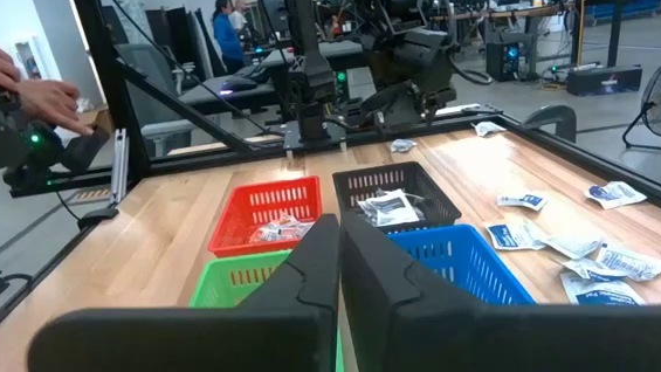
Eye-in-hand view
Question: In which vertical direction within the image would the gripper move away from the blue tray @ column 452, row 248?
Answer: up

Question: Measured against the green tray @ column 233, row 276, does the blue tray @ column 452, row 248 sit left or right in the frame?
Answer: right

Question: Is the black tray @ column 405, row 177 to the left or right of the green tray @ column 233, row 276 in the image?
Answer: right

